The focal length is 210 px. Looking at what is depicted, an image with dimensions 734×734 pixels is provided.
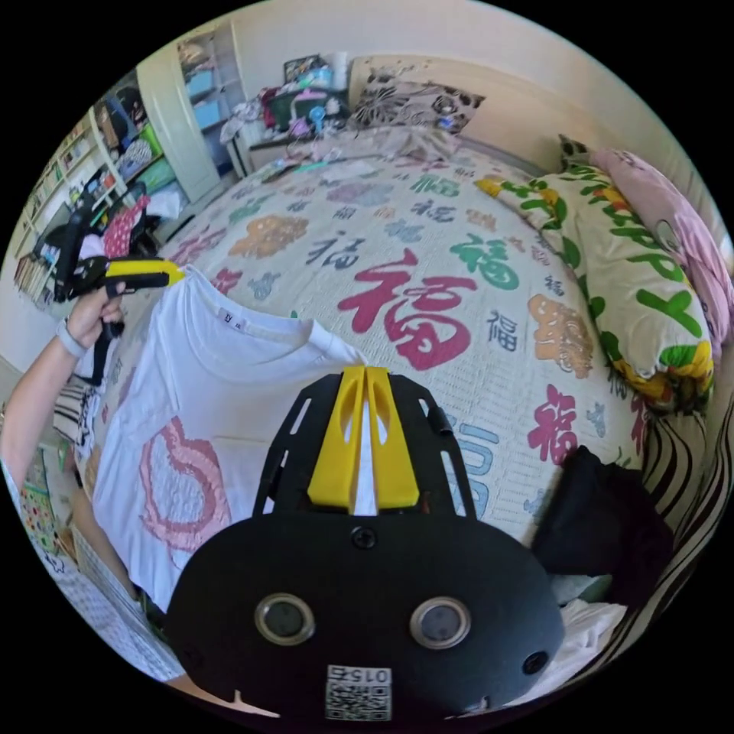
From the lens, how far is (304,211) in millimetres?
379

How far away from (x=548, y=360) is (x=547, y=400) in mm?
63

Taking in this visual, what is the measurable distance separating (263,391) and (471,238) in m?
0.428

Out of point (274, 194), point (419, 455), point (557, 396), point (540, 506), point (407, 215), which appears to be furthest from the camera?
point (274, 194)

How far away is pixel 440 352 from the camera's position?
24.9cm

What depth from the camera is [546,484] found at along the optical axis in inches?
7.53

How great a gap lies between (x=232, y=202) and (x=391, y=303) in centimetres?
62.8

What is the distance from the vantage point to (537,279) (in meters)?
0.304

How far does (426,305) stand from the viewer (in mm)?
273

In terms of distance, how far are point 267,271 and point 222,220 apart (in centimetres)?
34.1

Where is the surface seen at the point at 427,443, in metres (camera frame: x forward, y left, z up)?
(0.075, -0.022, -0.026)

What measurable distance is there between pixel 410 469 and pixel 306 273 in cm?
31.8

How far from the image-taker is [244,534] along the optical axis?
42 millimetres

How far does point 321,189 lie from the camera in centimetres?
42.1

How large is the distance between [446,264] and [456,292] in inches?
2.30

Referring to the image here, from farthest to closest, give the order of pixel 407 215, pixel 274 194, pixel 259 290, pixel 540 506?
1. pixel 274 194
2. pixel 407 215
3. pixel 259 290
4. pixel 540 506

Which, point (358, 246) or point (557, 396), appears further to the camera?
point (358, 246)

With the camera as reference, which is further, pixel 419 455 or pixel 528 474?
pixel 528 474

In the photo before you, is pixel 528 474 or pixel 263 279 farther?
pixel 263 279

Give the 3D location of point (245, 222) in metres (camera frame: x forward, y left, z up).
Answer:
(0.378, 0.286, 0.348)

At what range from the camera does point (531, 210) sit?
342mm

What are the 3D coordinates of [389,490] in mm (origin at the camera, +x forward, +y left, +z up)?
(60, -7, -36)

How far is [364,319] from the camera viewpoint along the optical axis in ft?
0.874
